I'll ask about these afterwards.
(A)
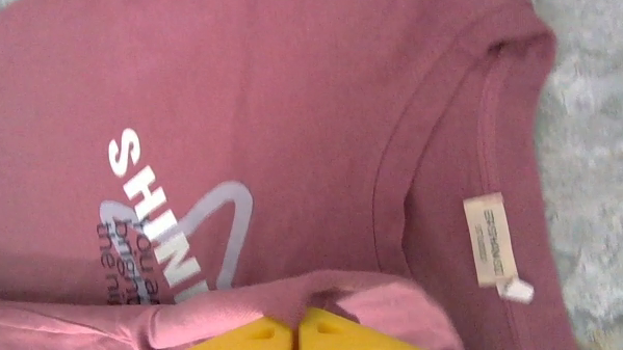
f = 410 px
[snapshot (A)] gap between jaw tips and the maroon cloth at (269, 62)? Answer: 16.9 cm.
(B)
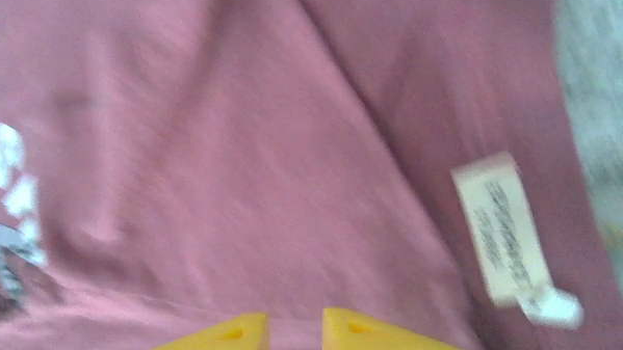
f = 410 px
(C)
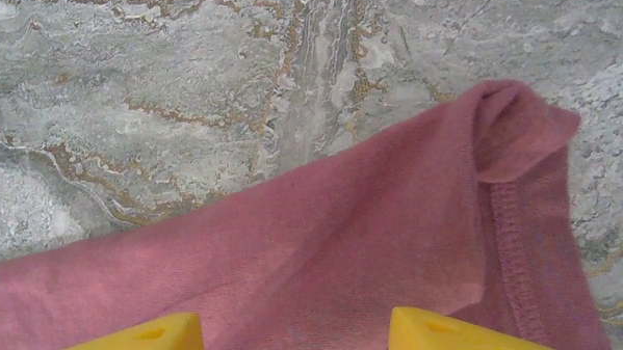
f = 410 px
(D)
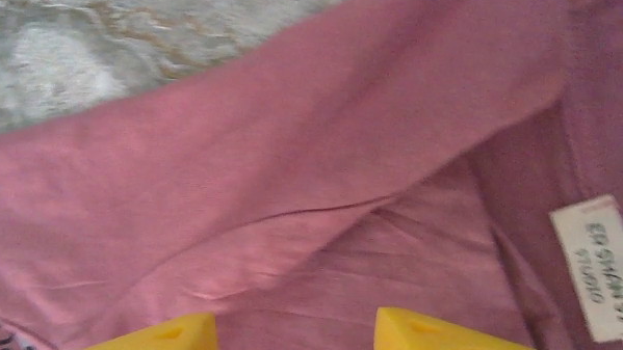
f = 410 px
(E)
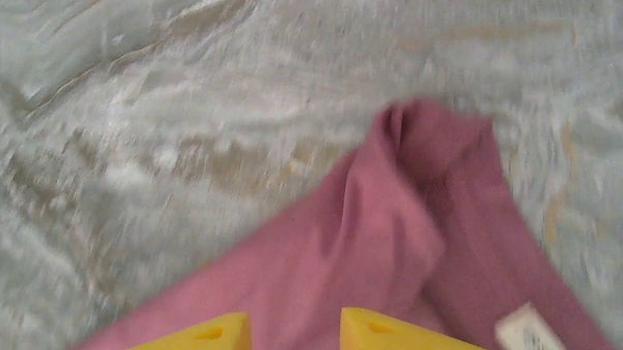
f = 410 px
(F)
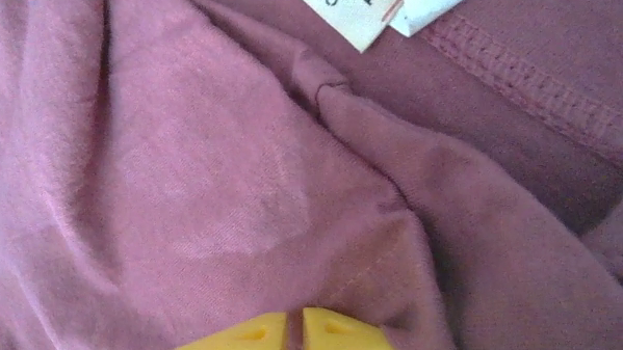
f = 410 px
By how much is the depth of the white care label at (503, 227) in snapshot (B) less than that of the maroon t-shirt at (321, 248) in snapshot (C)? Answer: 2.8 cm.
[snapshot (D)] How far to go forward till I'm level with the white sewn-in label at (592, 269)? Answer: 2.8 cm.
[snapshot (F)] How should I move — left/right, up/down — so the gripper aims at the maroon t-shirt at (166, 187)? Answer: Left: 3.4 cm; up: 2.4 cm.
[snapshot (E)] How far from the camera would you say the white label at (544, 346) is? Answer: 15.3 cm.
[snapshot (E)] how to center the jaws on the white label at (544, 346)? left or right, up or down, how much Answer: Right: 9.5 cm; down: 5.2 cm.
